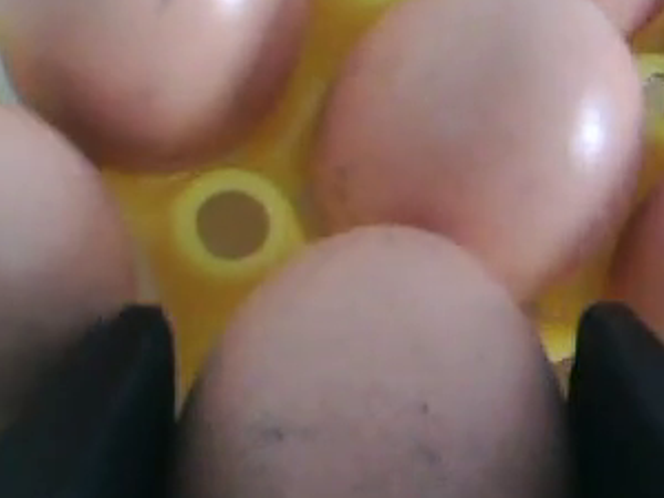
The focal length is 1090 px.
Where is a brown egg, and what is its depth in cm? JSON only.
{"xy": [372, 483], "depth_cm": 9.0}
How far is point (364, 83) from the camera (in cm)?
13.1
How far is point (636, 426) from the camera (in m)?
0.096
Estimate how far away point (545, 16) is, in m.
0.128
